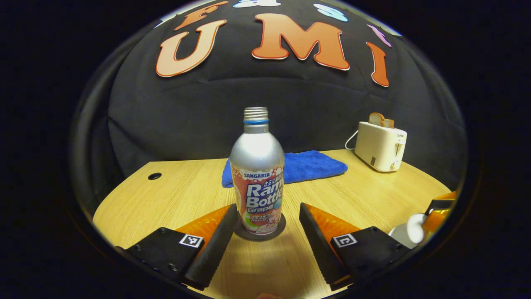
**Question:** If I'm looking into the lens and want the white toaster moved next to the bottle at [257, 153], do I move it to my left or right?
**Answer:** right

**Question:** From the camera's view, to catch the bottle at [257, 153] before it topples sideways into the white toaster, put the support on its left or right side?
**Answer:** right

